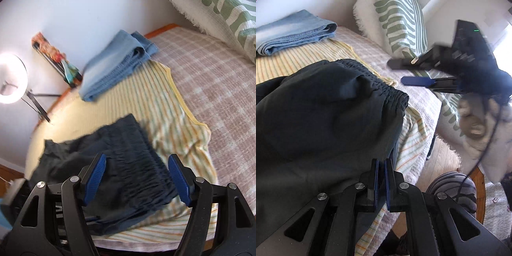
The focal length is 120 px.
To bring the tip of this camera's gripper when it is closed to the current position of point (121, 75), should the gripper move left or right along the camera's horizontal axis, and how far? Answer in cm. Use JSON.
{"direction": "left", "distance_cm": 2.9}

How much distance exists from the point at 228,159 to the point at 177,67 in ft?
0.72

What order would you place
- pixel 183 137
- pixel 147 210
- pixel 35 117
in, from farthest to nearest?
pixel 35 117 > pixel 183 137 > pixel 147 210

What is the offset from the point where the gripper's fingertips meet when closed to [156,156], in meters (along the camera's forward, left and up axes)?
(0.041, -0.032, -0.009)

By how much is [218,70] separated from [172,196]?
0.829 ft

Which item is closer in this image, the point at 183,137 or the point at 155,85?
the point at 183,137

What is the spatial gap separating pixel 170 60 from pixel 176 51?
0.05 meters

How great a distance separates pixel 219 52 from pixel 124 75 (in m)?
0.26

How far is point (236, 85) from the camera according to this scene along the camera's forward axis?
14.8 centimetres

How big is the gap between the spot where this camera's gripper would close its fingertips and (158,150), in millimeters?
63

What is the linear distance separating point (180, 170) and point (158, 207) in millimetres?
89

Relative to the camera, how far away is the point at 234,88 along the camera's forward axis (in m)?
0.15

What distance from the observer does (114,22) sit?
0.35 m

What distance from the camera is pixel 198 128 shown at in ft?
0.51

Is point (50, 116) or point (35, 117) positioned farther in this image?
point (35, 117)

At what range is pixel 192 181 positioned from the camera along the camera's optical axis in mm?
69

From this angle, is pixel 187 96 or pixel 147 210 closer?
pixel 147 210

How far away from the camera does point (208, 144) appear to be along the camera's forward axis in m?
0.15

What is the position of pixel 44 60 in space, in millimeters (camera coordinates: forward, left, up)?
(403, 400, 310)

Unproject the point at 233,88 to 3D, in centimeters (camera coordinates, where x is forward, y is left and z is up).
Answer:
(15.1, -19.2, 7.1)

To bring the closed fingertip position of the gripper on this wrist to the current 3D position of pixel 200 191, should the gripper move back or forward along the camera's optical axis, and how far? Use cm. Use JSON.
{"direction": "back", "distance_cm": 7.2}

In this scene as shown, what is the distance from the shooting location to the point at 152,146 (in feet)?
0.62

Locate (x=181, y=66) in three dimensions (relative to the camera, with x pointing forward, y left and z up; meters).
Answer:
(0.232, -0.122, 0.141)

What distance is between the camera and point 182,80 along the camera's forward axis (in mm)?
218

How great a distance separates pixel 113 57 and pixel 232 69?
1.119ft

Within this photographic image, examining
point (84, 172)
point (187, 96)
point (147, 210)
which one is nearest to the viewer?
point (84, 172)

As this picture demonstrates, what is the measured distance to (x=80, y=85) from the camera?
470 millimetres
